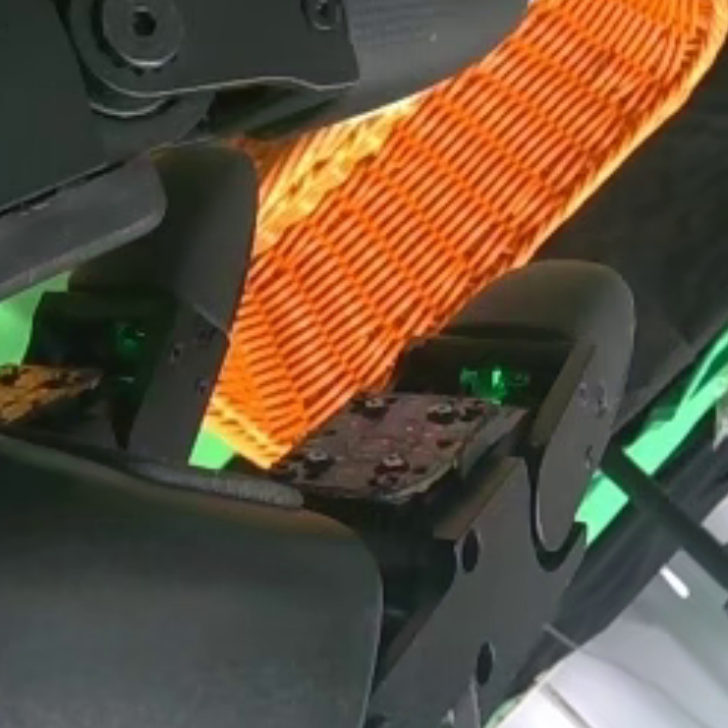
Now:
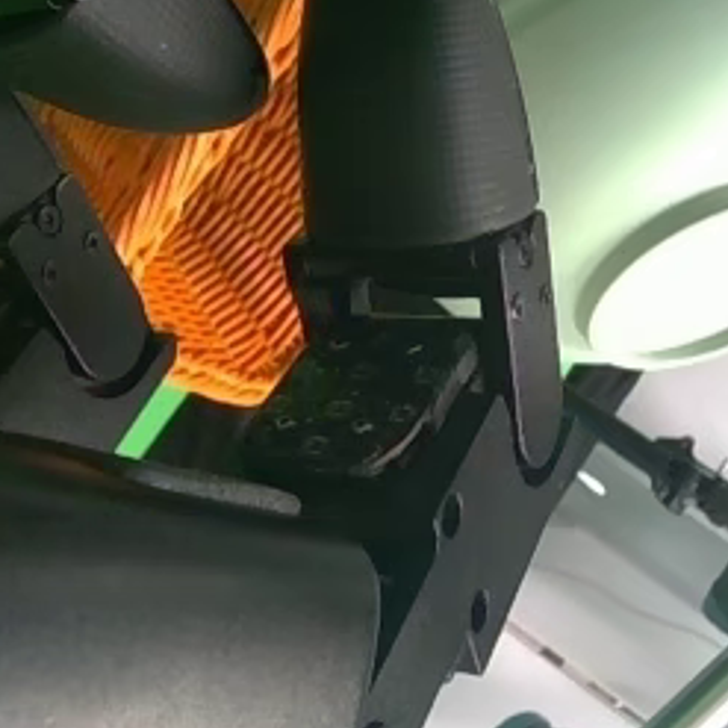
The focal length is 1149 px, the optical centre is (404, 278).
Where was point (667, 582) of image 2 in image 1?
out of view
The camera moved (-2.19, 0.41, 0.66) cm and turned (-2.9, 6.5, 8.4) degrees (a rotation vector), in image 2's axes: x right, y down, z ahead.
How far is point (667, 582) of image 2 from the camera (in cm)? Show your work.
Same point in image 1: out of view, so can't triangulate
Depth by eye: about 157.3 cm
